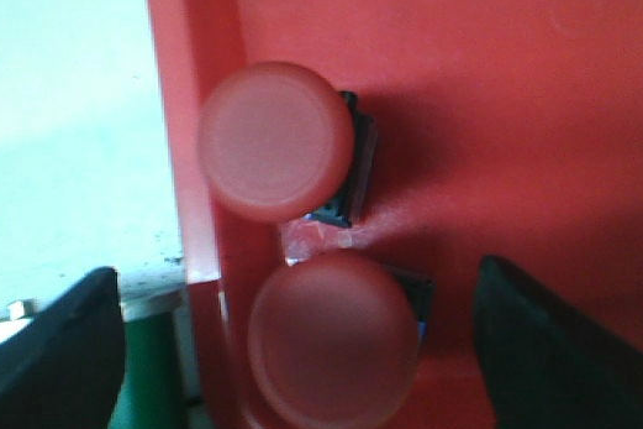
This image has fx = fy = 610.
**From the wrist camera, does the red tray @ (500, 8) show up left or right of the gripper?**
right

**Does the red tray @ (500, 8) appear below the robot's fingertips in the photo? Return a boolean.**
false

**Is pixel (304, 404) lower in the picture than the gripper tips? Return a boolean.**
true

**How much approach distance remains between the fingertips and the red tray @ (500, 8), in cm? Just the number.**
12

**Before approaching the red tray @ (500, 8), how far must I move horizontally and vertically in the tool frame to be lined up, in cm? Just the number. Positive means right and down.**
[7, -4]

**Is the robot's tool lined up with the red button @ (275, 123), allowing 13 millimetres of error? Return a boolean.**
false

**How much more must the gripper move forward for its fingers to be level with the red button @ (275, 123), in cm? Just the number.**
4

